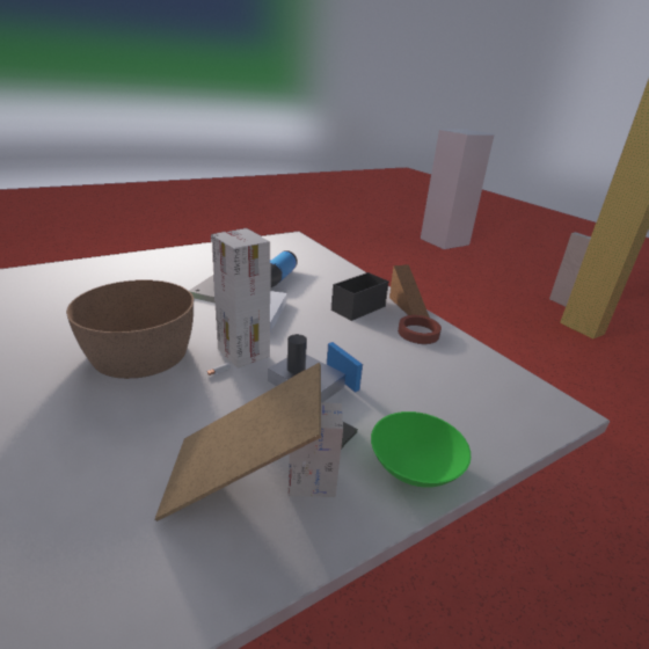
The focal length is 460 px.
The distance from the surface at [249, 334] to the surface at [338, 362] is 18 centimeters.
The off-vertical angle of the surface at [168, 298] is 8°.
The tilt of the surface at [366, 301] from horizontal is 90°.
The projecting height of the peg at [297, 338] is 7 centimeters.
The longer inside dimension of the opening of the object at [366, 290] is 13 centimeters.
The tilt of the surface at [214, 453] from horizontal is 37°.
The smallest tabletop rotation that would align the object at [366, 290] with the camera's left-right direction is 44°.
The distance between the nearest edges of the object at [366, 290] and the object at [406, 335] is 9 centimeters.
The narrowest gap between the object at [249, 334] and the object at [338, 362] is 12 centimeters.
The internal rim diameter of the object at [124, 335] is 22 centimeters.
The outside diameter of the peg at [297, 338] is 4 centimeters.
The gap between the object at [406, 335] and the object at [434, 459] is 30 centimeters.
